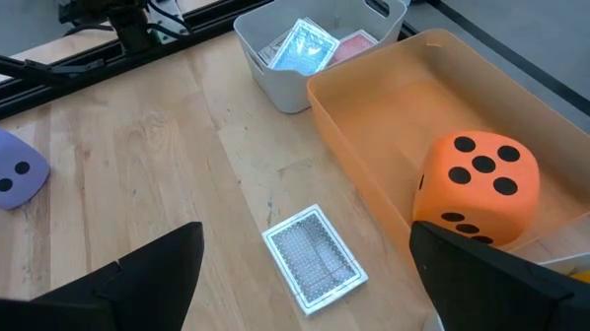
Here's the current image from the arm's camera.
Operator: Suppose a detector swapped the horizontal pixel positions of the square picture card at 315,258 and the orange die at 477,187, with x growing rightward. Would the x-value it gives the square picture card at 315,258 be too small or too large?
Robot: Too large.
Operator: With y measured upward from the image's bottom edge, which of the square picture card at 315,258 or the orange die at 477,187 comes first when sorting by y descending?
Robot: The orange die.
Operator: Would it be wrong to say the orange die at 477,187 is in the right half of the picture?
Robot: No.
